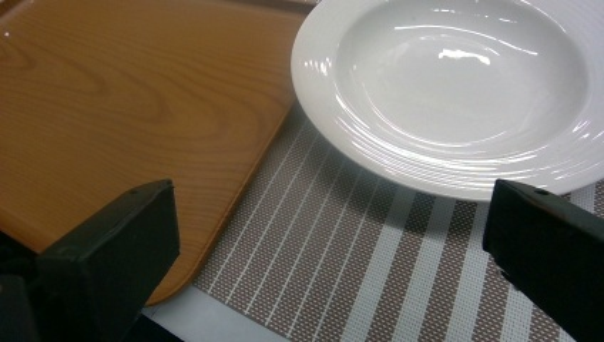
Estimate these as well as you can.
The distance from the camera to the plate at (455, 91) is 21.7 centimetres.
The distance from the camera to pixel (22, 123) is 25.8 centimetres.
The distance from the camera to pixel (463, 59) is 22.9 centimetres.
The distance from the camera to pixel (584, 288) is 6.3 centimetres.
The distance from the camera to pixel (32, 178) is 22.7 centimetres.
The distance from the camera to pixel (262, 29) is 27.9 centimetres.
